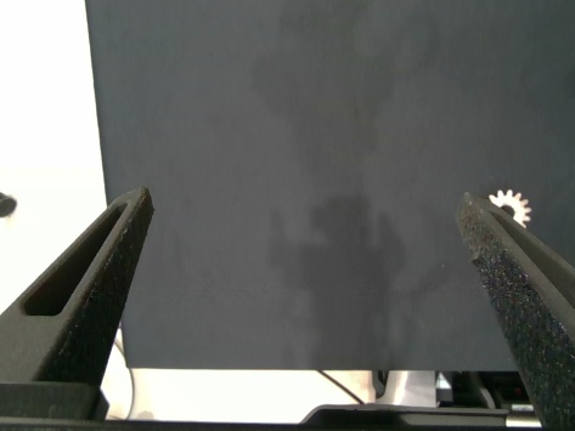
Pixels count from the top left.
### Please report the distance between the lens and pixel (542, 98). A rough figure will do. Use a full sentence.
Measured from the camera, pixel (542, 98) is 37 centimeters away.

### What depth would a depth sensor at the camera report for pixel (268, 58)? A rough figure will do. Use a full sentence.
Pixel (268, 58) appears at a camera distance of 40 centimeters.

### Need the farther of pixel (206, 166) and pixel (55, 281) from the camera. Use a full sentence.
Of pixel (206, 166) and pixel (55, 281), the more distant from the viewpoint is pixel (206, 166).

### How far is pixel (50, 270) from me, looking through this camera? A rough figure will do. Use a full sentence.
Pixel (50, 270) has a depth from the camera of 8 centimeters.

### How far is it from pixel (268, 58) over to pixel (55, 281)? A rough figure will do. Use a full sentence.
Between pixel (268, 58) and pixel (55, 281), the distance is 37 centimeters.

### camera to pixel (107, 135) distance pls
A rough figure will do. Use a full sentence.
From the viewpoint of this photo, pixel (107, 135) is 43 centimeters away.

